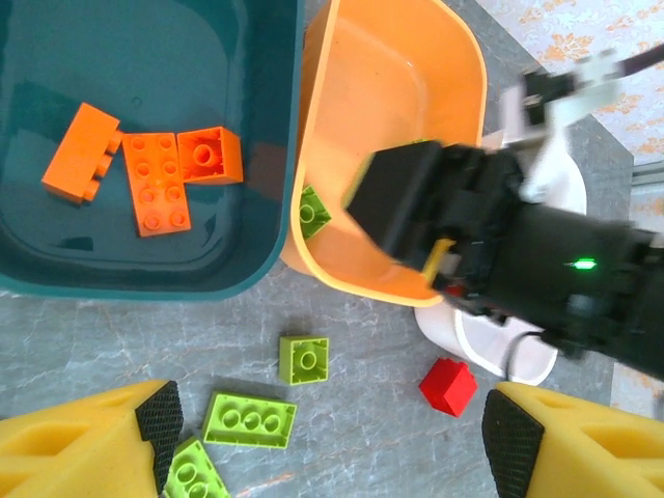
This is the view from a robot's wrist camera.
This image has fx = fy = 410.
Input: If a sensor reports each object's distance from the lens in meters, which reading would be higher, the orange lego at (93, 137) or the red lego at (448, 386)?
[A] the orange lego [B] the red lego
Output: [B] the red lego
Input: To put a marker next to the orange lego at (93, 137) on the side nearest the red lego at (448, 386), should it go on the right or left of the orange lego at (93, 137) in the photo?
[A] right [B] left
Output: [A] right
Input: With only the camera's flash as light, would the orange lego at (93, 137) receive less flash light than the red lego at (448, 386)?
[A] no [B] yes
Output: [A] no
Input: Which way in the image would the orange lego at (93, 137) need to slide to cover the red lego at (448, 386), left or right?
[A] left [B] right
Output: [B] right
